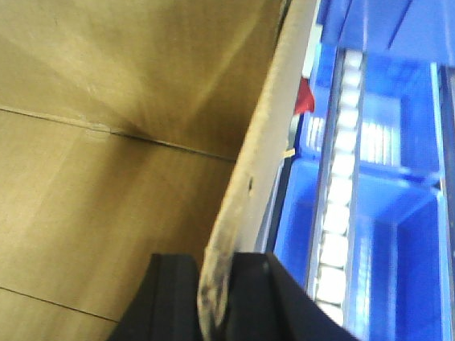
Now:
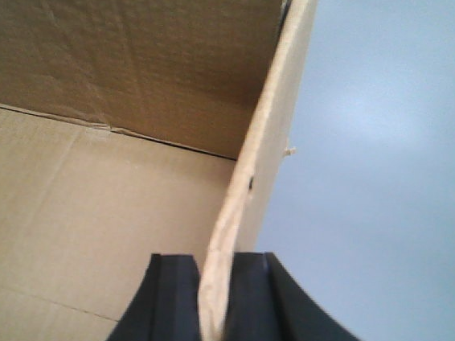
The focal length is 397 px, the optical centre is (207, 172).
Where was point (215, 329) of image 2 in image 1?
moved
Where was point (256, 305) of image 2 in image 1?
on the gripper
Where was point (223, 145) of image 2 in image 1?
[224, 136]
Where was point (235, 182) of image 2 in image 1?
moved
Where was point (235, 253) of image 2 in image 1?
on the gripper
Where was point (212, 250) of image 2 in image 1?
moved
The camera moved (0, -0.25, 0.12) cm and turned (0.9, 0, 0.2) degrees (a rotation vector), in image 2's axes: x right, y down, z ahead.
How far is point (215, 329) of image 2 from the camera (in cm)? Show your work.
Match in image 1: it moved, so can't triangulate
Depth by eye ≈ 8.3 cm
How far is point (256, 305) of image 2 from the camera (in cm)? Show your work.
Match in image 1: it moves with the camera, so can't triangulate
Depth by eye ≈ 8.6 cm
